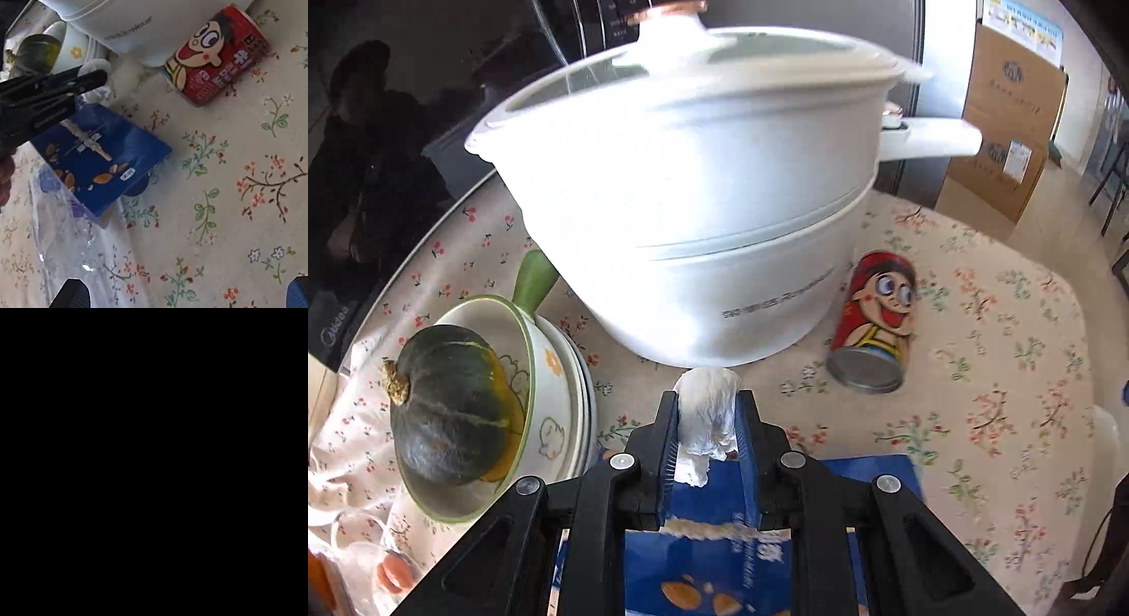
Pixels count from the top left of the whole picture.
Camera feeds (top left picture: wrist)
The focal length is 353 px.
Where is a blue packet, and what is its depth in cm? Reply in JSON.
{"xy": [99, 157], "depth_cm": 31.4}
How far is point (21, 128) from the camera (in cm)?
24.9
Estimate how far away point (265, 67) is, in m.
0.282
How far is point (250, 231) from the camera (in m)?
0.242
